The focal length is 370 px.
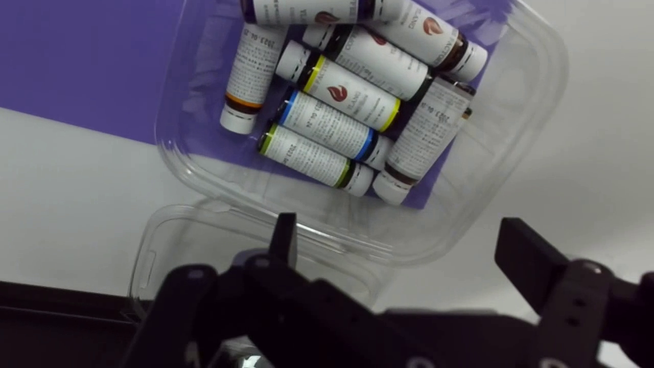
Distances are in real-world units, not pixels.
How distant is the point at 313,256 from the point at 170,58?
17.3cm

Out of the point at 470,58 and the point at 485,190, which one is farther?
the point at 485,190

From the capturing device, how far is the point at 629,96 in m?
0.246

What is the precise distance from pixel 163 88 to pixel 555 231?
30.3 cm

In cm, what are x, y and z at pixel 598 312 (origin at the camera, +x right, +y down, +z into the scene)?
(6.3, 3.0, 8.8)

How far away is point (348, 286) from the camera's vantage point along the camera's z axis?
0.313 metres

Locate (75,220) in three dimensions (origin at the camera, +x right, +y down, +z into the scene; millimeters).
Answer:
(-190, 26, 281)

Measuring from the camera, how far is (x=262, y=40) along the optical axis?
0.204 meters

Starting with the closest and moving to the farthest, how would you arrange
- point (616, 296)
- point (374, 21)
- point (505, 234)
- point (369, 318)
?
point (369, 318) < point (616, 296) < point (505, 234) < point (374, 21)

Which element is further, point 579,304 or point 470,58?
point 470,58

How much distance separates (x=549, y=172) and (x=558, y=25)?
0.326ft

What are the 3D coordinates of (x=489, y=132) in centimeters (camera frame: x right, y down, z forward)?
(10.8, -3.7, 25.4)

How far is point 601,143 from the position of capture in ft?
0.854

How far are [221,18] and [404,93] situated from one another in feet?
0.381

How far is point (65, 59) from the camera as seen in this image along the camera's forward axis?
23.0 cm

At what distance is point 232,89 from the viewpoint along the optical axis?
21.9 cm

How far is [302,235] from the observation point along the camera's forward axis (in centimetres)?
28.8

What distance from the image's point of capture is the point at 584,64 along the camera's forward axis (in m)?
0.236

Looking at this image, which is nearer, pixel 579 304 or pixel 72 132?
pixel 579 304

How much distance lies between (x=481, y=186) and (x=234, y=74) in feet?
0.612

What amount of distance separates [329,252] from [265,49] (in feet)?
0.526

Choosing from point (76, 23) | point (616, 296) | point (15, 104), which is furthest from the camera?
point (15, 104)

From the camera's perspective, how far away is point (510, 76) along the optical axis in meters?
0.238
